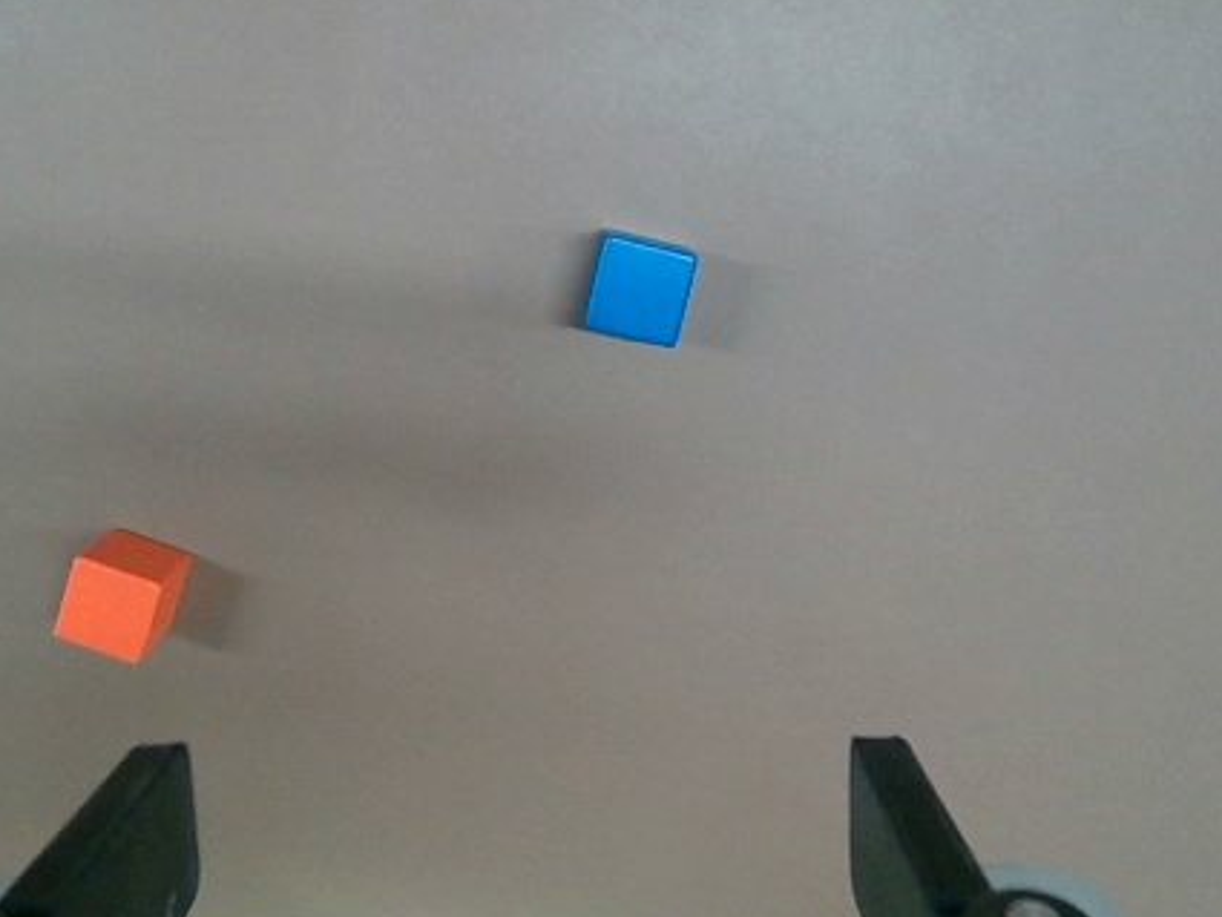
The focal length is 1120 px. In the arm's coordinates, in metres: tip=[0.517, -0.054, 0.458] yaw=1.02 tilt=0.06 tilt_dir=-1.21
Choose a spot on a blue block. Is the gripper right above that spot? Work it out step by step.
Blue block: at (642, 277)
Where the gripper would land: (598, 333)
Error right in the image ≈ 0.023 m
Error up in the image ≈ 0.029 m
Image right, in the arm's axes = (cos(yaw), sin(yaw)) = (cos(1.02), sin(1.02)) = (0.523, 0.852)
Image up, in the arm's axes = (-sin(yaw), cos(yaw)) = (-0.852, 0.523)
Move = error right × image right + error up × image up = 0.023 × (0.523, 0.852) + 0.029 × (-0.852, 0.523) = (-0.013, 0.035) m
Target = tip + move = (0.517, -0.054) + (-0.013, 0.035) = (0.504, -0.019) m
Distance to move = √((-0.013)² + 0.035²) = 0.037 m
Lined up (within 0.02 m)? 0.037 ≥ 0.02, so no
